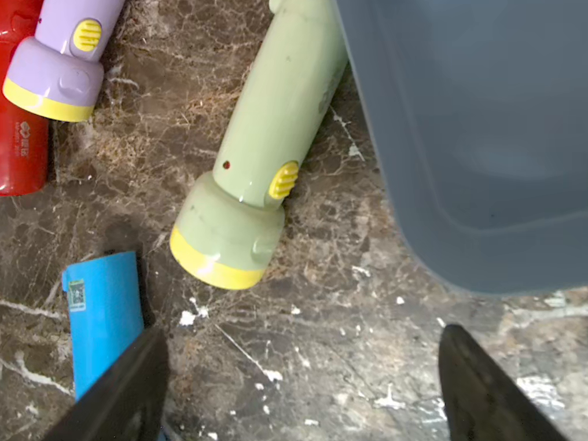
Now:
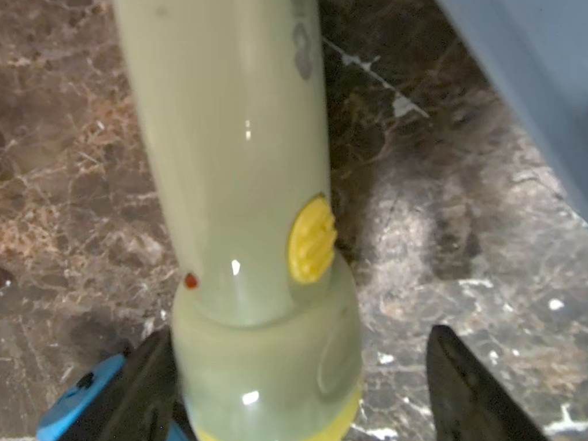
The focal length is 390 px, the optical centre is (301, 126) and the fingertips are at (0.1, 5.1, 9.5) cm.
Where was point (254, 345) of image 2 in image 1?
[237, 209]
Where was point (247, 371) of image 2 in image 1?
[230, 222]
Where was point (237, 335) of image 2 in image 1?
[232, 201]
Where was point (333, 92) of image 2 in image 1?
[324, 130]
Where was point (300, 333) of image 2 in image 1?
[259, 217]
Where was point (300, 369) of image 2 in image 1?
[251, 231]
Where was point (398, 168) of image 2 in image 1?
[341, 184]
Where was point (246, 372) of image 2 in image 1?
[229, 223]
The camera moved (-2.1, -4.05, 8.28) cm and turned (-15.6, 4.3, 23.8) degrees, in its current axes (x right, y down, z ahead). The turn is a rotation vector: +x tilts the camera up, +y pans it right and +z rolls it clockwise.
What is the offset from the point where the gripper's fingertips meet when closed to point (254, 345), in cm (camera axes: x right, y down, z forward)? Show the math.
Same point in image 1: (237, 209)
Lens distortion: small
Without the rotation = (237, 209) rotated by (15.6, -4.3, -23.8) degrees = (226, 129)
Disparity in y = 129 − 345 = -216 px
Pixels from centre = 129 − 126 = 3 px
Depth = (focal length × move down − pixels from centre × move ahead) ÷ disparity = (390 × (-4.05) − 3 × 8.28) ÷ (-216) = (-1579.5 − 24.84) ÷ (-216) = -1604.34 ÷ (-216) = 7.4 cm
Right of the camera ≈ -0.9 cm
Down from the camera ≈ 3.9 cm
From the fingertips = (right, down, depth) − fingertips = (-0.9, 3.9, 7.4) − (0.1, 5.1, 9.5) = (-1.0, -1.2, -2.1) cm
Would the fingertips close on that exact spot? no
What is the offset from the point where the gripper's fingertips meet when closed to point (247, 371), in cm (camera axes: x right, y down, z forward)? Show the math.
Same point in image 1: (230, 222)
Lens distortion: small
Without the rotation = (230, 222) rotated by (15.6, -4.3, -23.8) degrees = (226, 143)
Disparity in y = 143 − 371 = -228 px
Pixels from centre = 143 − 126 = 17 px
Depth = (focal length × move down − pixels from centre × move ahead) ÷ disparity = (390 × (-4.05) − 17 × 8.28) ÷ (-228) = (-1579.5 − 140.76) ÷ (-228) = -1720.26 ÷ (-228) = 7.5 cm
Right of the camera ≈ -1.1 cm
Down from the camera ≈ 4.4 cm
From the fingertips = (right, down, depth) − fingertips = (-1.1, 4.4, 7.5) − (0.1, 5.1, 9.5) = (-1.2, -0.7, -2.0) cm
Would the fingertips close on that exact spot? maybe
